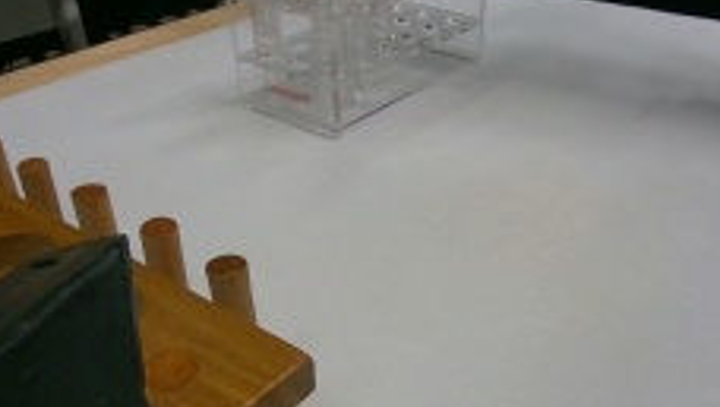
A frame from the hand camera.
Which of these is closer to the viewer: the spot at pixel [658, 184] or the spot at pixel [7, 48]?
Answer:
spot at pixel [658, 184]
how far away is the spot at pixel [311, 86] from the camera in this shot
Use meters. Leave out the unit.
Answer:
0.391
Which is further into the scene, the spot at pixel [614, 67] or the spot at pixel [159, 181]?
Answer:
spot at pixel [614, 67]
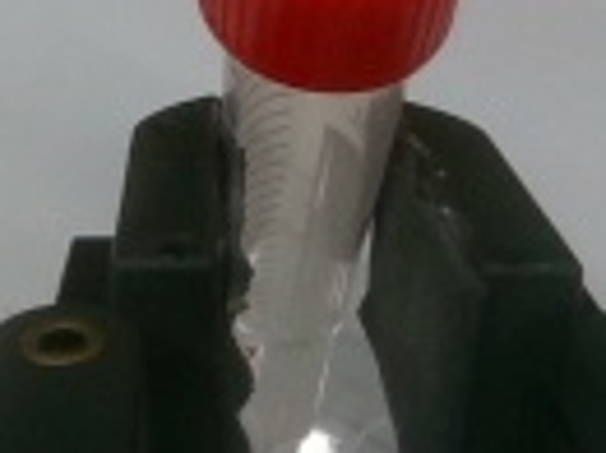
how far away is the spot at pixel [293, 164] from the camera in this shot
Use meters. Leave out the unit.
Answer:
0.080
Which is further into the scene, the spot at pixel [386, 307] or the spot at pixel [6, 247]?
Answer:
spot at pixel [6, 247]
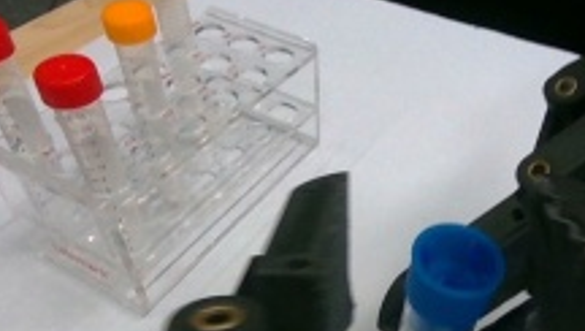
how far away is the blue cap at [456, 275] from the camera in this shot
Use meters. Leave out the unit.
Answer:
0.105
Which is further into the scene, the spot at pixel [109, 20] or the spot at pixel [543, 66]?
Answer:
spot at pixel [543, 66]
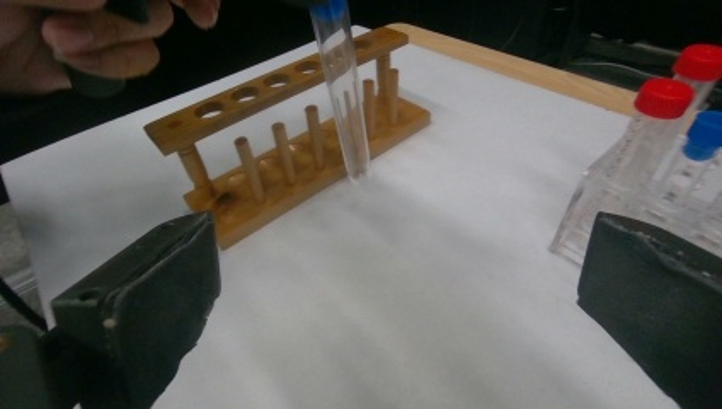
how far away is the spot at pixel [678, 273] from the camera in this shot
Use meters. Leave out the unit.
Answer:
0.065
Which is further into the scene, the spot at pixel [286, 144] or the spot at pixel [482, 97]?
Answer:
spot at pixel [482, 97]
